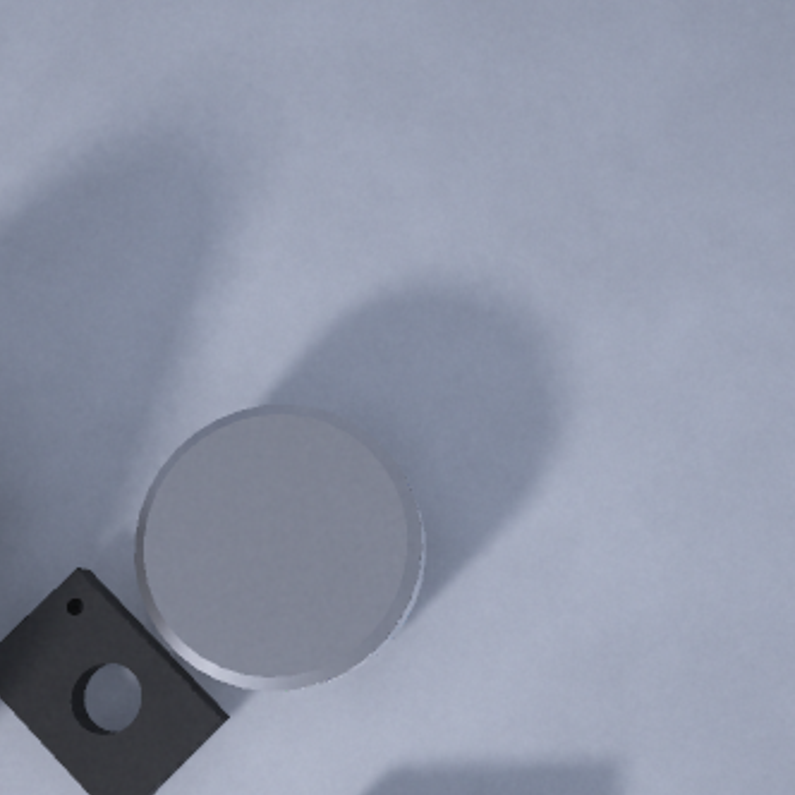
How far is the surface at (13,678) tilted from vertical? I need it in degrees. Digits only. 90
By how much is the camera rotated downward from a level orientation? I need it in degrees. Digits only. 76
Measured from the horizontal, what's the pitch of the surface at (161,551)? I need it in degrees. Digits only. 0
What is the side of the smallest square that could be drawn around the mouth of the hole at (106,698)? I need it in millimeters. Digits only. 22
